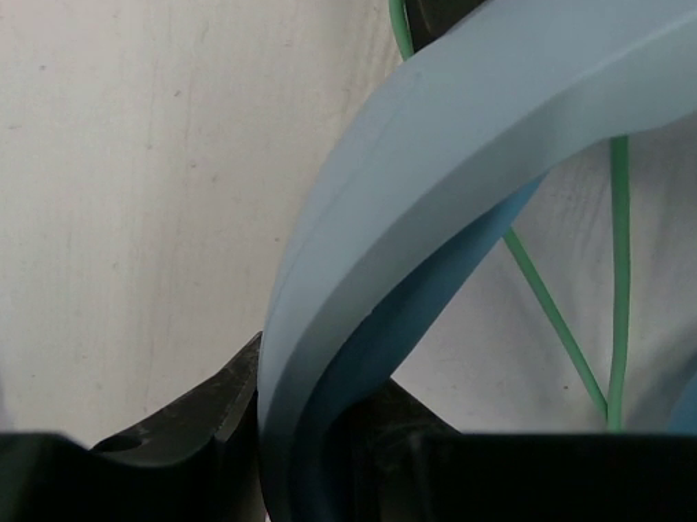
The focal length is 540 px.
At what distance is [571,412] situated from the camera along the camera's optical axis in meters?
0.192

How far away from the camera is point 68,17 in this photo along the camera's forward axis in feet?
0.633

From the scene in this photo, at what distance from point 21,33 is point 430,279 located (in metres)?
0.190

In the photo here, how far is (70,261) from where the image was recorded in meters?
0.217

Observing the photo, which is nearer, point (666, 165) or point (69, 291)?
point (666, 165)

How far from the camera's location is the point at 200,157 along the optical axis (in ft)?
0.643

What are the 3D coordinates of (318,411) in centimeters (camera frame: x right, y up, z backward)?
(-0.6, -2.8, -9.8)

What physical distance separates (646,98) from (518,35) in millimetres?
21

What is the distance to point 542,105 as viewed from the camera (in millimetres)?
70

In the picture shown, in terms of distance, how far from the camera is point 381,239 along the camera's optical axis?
0.267 ft

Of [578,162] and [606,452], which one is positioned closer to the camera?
[606,452]

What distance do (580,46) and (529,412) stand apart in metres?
0.154

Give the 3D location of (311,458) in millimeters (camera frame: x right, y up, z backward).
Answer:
(-7, -39, -103)

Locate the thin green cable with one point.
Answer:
[617,282]

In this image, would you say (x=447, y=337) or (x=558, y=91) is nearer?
(x=558, y=91)

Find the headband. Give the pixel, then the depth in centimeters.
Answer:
(479, 103), 7.6 centimeters

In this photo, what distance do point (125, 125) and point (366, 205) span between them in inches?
5.86

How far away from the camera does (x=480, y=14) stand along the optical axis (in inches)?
3.42

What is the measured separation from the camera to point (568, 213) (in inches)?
6.96
